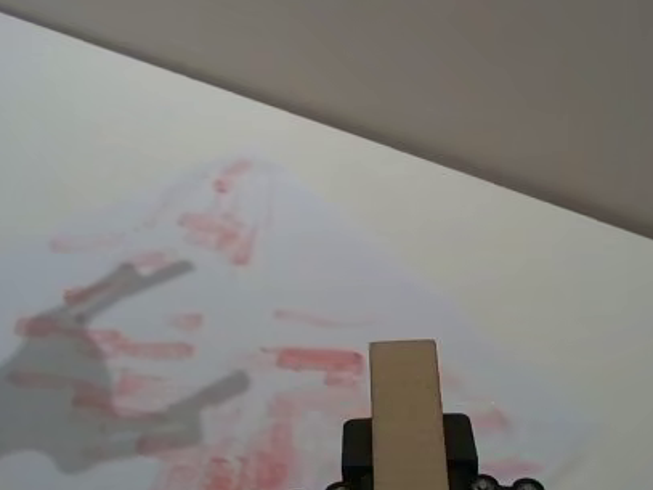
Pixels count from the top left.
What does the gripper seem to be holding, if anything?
A tan, wooden-looking rectangular piece
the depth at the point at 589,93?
Roughly 328 mm
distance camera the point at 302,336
Roughly 308 mm
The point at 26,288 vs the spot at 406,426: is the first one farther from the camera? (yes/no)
Yes
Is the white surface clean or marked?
It is marked with many smeared streaks and patches.
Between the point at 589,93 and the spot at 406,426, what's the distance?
Roughly 245 mm
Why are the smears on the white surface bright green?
The smears aren't green; they are a pinkish red.
